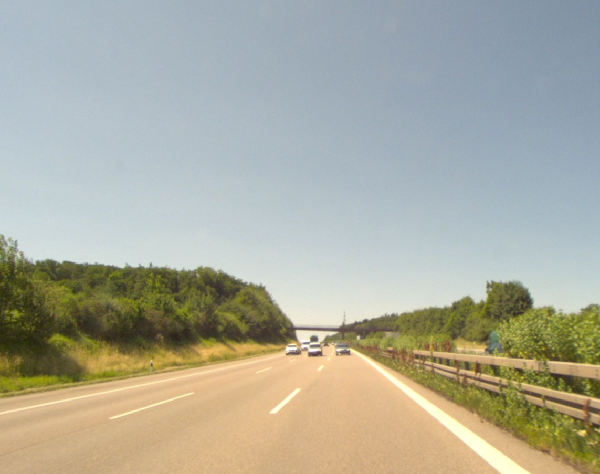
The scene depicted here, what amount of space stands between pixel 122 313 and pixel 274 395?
28.3m

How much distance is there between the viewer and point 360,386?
17690 millimetres

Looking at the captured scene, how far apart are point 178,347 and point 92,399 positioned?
34.5 meters

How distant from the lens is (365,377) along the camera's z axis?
870 inches

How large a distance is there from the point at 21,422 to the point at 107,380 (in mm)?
14954

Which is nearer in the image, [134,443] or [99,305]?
[134,443]

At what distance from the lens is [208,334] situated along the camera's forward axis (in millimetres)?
69653

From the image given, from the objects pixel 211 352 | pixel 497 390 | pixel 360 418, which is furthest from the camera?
pixel 211 352

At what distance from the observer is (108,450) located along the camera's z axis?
789cm

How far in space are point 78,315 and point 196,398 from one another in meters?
24.4

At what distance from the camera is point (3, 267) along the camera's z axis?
2760 cm

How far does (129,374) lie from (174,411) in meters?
21.8

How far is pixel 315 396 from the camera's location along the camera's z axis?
14.6 metres

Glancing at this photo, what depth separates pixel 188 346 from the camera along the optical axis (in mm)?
53717

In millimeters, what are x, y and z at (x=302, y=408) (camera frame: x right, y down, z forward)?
(70, 4481, 12039)

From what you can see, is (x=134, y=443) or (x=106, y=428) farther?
(x=106, y=428)

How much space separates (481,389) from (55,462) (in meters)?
8.63

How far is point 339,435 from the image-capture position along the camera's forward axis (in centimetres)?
807

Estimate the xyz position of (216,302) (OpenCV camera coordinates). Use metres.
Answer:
(-12.31, 10.07, 73.35)

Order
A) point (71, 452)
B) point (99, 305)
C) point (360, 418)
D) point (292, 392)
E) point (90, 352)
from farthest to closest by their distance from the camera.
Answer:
point (99, 305) → point (90, 352) → point (292, 392) → point (360, 418) → point (71, 452)

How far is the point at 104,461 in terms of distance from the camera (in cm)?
712

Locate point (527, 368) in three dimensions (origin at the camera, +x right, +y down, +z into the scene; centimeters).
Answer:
(425, 239, 824)

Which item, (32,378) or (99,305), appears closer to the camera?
(32,378)
